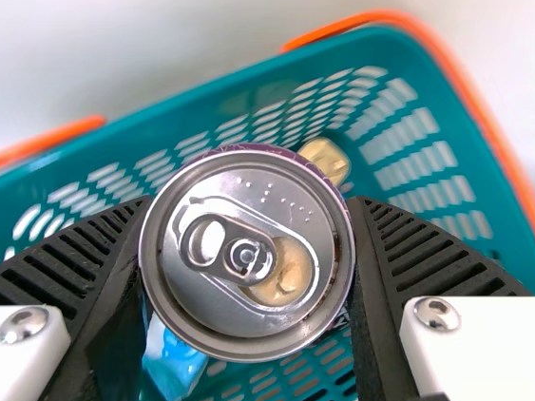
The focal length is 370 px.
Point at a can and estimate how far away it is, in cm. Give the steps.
Position in the image: (246, 256)
Opposite edges: (246, 143), (246, 361)
Span in the image = 361 - 143 = 218 px
Real span ≈ 5.8 cm
Depth = focal length × real span / span in the image = 370 × 5.8 / 218 = 9.8 cm
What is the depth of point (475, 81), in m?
0.441
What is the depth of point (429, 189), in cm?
36.2
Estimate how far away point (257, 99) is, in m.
0.272
